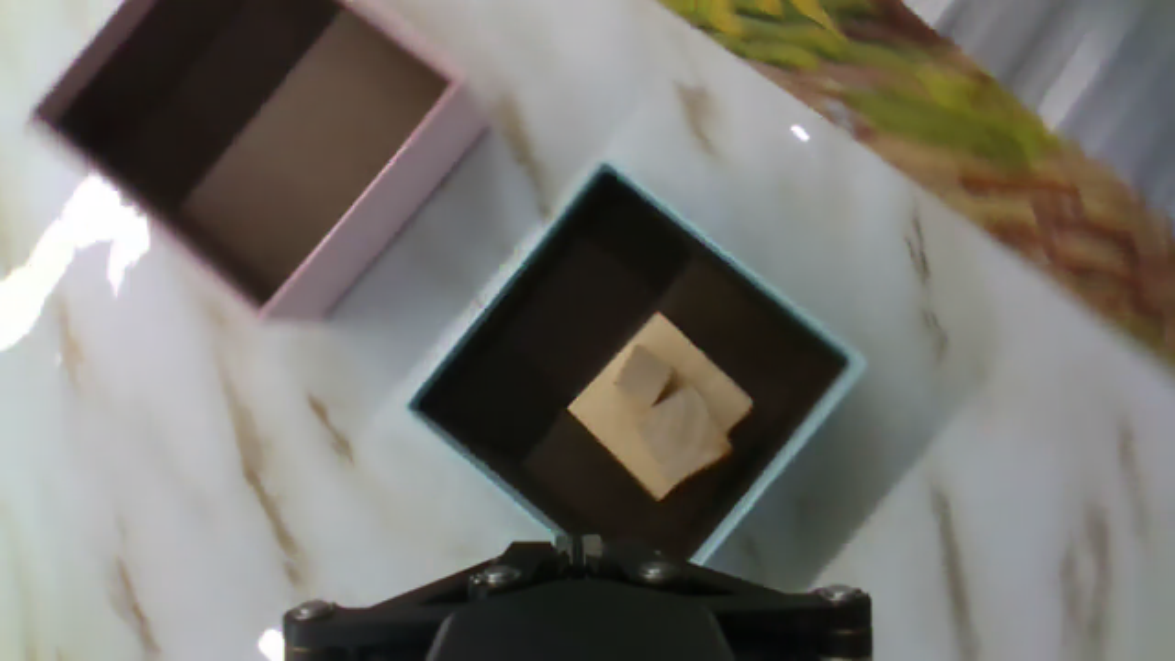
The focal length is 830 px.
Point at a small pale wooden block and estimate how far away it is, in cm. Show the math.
Position in the image: (643, 379)
Endpoints: (628, 397), (657, 359)
Apparent size = √((657 - 628)² + (397 - 359)²) = 48 px
Actual size ≈ 2.1 cm
Depth = focal length · actual size / apparent size = 830 · 2.1 / 48 = 36.3 cm
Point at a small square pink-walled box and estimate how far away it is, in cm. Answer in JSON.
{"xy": [276, 118], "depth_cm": 43.8}
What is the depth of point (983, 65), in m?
0.425
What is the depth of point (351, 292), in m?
0.435
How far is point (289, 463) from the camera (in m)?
0.434
